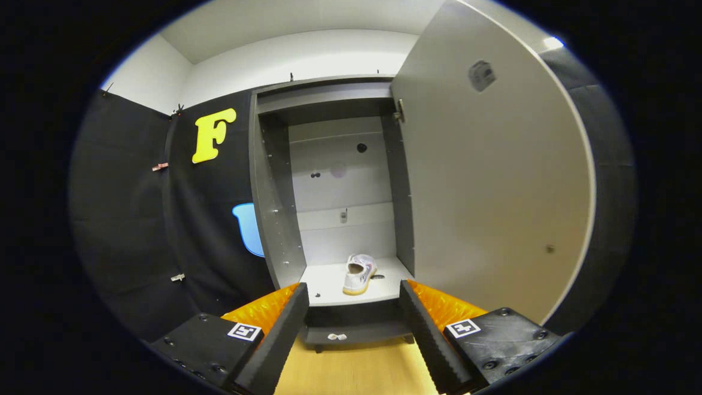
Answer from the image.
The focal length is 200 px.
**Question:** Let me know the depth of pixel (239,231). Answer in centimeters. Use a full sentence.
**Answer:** Looking through the camera, pixel (239,231) is about 75.8 cm away.

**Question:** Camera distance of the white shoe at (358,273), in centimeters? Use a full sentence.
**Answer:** The depth of the white shoe at (358,273) is 49.8 cm.

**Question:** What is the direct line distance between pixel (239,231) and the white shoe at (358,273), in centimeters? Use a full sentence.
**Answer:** The straight-line distance between pixel (239,231) and the white shoe at (358,273) is 58.3 cm.

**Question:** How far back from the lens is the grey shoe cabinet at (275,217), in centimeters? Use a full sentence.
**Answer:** From the lens, the grey shoe cabinet at (275,217) is about 47.5 cm away.

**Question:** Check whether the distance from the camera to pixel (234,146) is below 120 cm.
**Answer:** Yes

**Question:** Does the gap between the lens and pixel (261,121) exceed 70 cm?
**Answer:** No

